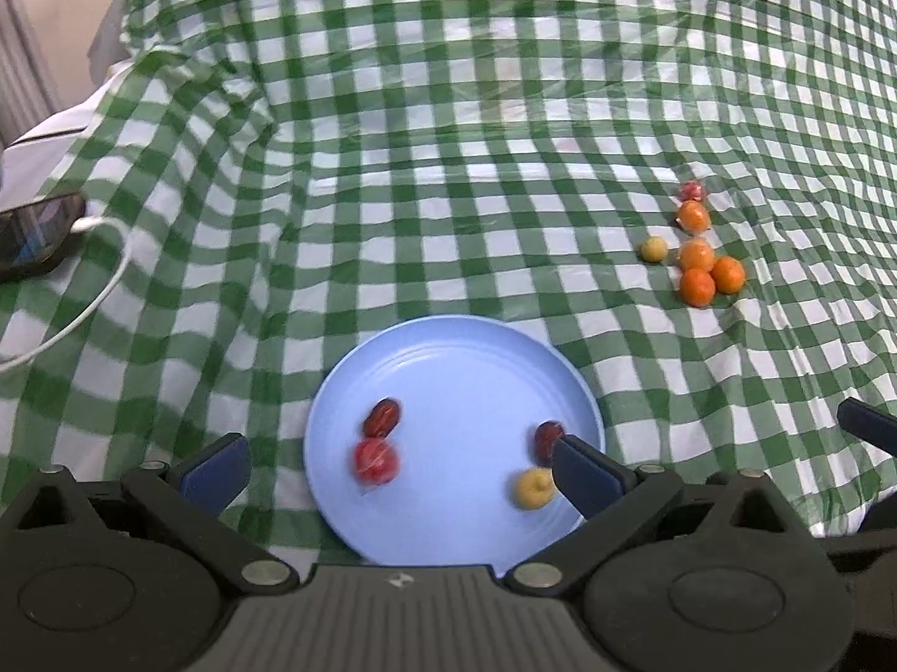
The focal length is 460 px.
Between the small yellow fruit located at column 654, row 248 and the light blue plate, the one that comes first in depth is the light blue plate.
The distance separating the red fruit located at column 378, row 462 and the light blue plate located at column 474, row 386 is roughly 97 millimetres.
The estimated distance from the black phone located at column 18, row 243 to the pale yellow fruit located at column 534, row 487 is 381 millimetres.
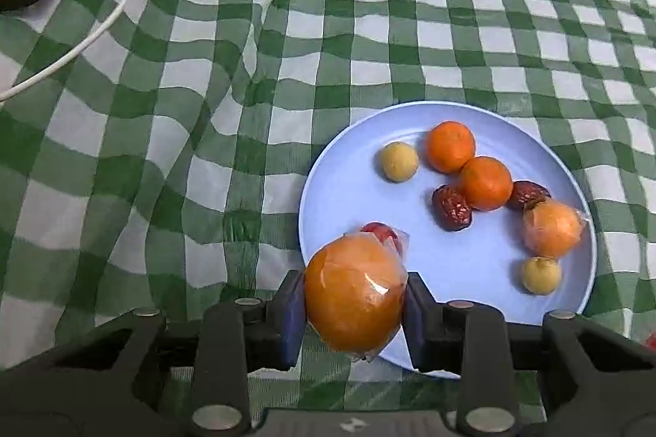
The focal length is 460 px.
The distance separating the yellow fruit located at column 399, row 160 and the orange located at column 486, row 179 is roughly 61 millimetres.
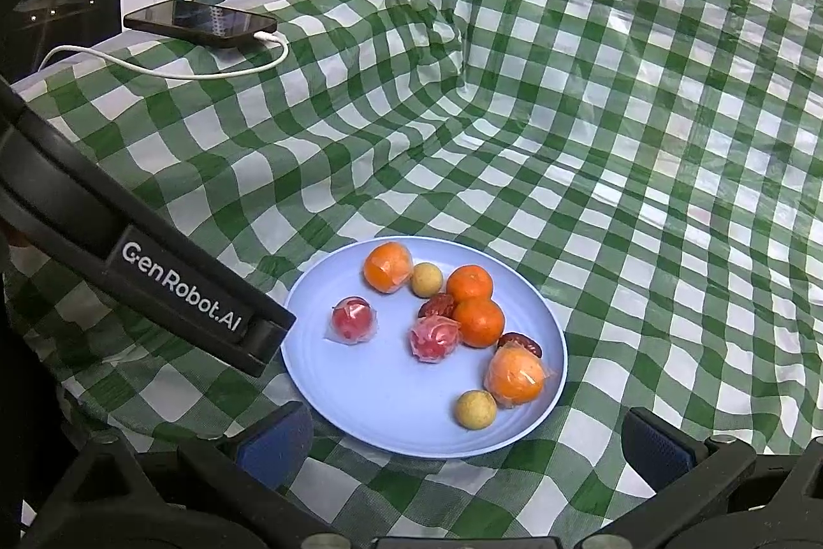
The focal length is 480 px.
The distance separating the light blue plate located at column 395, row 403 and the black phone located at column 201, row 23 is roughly 369 millimetres.
